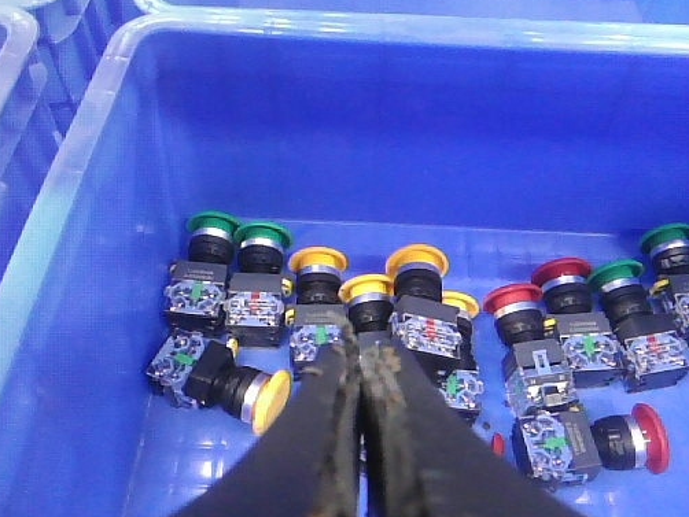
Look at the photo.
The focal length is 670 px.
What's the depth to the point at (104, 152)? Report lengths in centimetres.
Approx. 31.9 centimeters.
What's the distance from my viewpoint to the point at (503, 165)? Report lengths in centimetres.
Approx. 43.0 centimeters.
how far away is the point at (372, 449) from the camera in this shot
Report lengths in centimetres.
Approx. 10.9 centimeters.
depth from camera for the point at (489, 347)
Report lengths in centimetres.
Approx. 42.7 centimeters.
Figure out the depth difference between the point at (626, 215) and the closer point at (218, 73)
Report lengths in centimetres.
Approx. 8.7 centimeters.
